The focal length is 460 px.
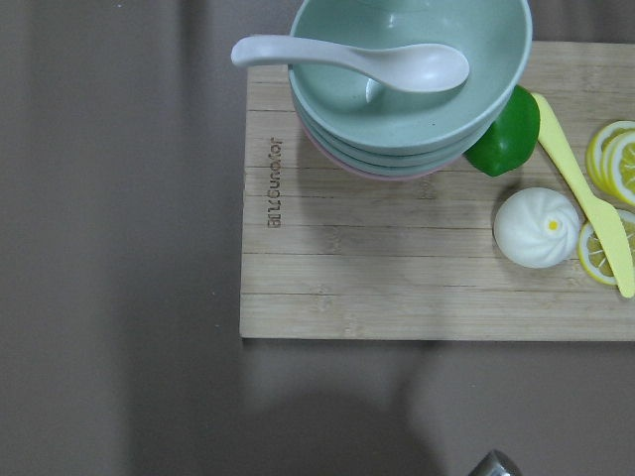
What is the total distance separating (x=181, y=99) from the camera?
0.372 metres

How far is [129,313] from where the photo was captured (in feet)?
1.174

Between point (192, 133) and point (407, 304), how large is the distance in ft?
0.715

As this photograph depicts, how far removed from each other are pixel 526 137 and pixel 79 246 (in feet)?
1.127

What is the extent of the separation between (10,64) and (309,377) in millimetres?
350

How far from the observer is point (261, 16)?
379mm

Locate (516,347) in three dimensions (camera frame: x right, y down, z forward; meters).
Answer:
(0.155, 0.087, 0.360)

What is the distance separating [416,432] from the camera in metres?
0.354

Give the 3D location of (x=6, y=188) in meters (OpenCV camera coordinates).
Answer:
(-0.249, -0.038, 0.364)

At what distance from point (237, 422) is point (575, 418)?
26.3 cm

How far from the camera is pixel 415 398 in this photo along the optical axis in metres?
0.356

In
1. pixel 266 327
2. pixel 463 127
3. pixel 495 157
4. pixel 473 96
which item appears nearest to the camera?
pixel 463 127

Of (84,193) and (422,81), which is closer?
(422,81)

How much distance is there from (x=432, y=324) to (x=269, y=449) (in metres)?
0.157

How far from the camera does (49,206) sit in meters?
0.363

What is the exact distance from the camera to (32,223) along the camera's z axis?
36.2 cm

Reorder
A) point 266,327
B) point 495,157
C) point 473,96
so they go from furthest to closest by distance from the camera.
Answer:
point 266,327 > point 495,157 > point 473,96

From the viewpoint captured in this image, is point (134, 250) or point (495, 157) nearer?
point (495, 157)

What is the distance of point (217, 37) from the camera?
377 mm

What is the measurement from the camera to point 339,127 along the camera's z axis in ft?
0.958

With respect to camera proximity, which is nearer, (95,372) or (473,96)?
(473,96)

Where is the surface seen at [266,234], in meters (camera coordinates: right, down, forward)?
(-0.040, -0.002, 0.354)

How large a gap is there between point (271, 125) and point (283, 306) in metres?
0.142
